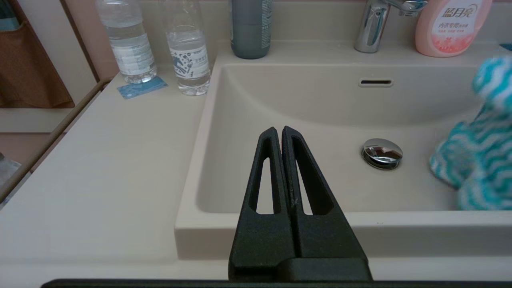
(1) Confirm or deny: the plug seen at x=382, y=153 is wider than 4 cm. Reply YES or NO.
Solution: YES
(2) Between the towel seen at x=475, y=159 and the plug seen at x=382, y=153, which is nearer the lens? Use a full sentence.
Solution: When the plug seen at x=382, y=153 and the towel seen at x=475, y=159 are compared by distance to the camera, the closer is the towel.
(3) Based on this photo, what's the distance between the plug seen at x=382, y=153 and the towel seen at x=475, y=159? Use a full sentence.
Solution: The towel seen at x=475, y=159 lies at a distance from the plug seen at x=382, y=153 of about 132 mm.
